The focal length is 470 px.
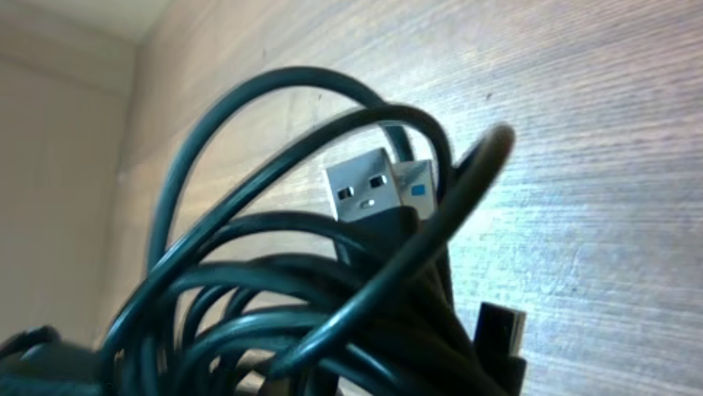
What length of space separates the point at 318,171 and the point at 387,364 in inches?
11.04

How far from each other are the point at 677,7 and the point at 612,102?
39 millimetres

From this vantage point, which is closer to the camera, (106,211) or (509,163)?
(509,163)

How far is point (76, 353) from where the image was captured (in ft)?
0.379

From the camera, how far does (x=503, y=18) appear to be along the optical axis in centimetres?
25.6

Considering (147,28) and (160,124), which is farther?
(147,28)

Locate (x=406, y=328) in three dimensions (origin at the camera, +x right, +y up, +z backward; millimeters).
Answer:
(10, -24, -86)

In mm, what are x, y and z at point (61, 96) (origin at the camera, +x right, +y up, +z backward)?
(-532, 187, -815)

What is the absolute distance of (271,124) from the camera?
429 mm

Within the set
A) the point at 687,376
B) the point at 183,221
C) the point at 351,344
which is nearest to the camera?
the point at 351,344

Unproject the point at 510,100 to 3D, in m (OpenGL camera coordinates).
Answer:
(0.078, 0.048, -0.244)

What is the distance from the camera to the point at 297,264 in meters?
0.095

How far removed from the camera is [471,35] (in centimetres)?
27.0

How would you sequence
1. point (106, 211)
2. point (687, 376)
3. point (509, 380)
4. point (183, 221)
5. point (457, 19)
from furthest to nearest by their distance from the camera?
1. point (106, 211)
2. point (183, 221)
3. point (457, 19)
4. point (687, 376)
5. point (509, 380)

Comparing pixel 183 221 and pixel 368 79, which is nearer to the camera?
pixel 368 79

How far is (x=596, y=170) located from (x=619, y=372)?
8.0 cm

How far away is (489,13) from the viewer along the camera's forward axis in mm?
264

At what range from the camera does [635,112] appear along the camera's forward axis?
0.199 m

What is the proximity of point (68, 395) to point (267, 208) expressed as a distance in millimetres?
309

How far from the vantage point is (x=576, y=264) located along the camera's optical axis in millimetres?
205

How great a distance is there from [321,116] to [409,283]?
29.7cm

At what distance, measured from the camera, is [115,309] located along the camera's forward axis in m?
0.728

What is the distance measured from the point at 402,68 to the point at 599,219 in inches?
6.15
